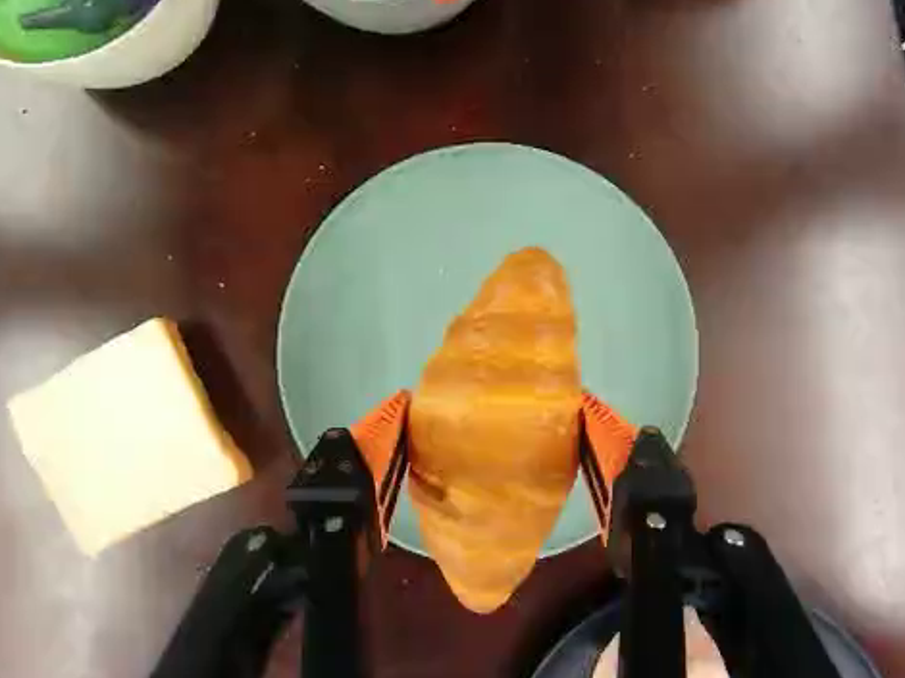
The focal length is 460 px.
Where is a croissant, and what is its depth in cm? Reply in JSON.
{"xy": [497, 434], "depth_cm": 15.1}
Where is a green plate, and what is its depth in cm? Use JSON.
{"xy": [630, 260], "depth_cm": 28.9}
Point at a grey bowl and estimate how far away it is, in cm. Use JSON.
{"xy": [378, 12], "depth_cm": 25.0}
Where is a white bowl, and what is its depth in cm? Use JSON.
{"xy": [176, 49], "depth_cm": 26.7}
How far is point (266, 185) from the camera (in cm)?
29.9
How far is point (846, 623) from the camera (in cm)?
29.8
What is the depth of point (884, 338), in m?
0.302
